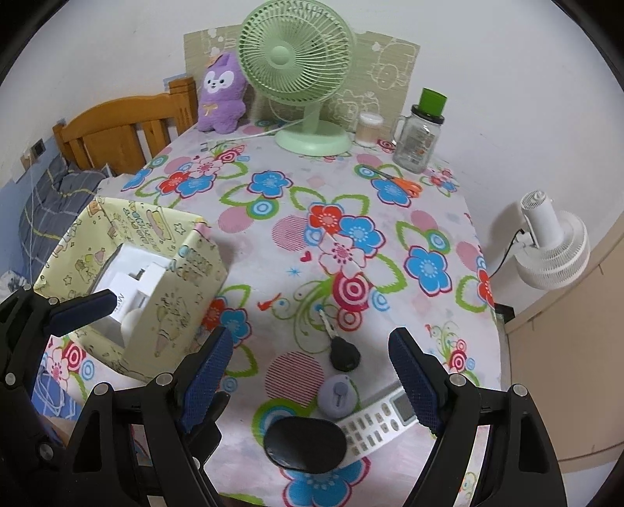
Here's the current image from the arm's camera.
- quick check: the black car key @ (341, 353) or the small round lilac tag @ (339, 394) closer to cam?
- The small round lilac tag is in front.
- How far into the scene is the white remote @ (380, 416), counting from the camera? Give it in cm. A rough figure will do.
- Maybe 18 centimeters.
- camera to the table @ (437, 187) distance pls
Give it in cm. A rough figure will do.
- About 44 centimeters.
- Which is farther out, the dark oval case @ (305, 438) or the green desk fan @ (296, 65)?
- The green desk fan is farther.
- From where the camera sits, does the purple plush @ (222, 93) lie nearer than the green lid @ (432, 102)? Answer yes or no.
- No.
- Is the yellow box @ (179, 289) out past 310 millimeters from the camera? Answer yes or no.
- No.
